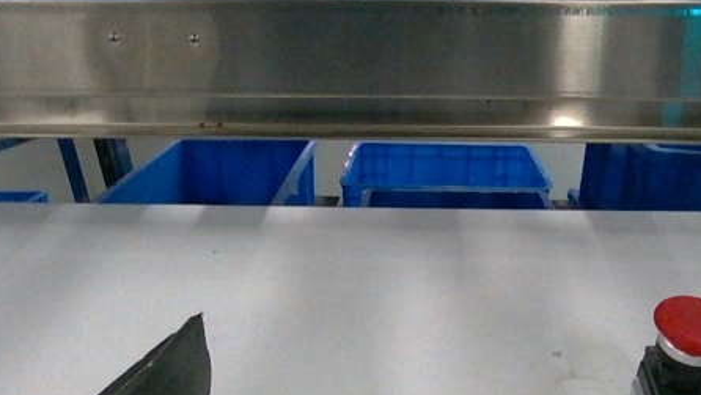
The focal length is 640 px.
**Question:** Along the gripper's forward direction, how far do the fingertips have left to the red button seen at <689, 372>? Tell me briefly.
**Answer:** It's 14.1 cm.

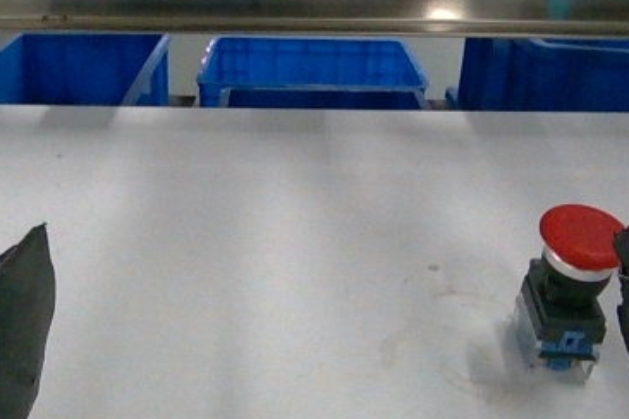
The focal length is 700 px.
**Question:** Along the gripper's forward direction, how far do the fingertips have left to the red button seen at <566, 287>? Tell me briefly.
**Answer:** It's 14.3 cm.

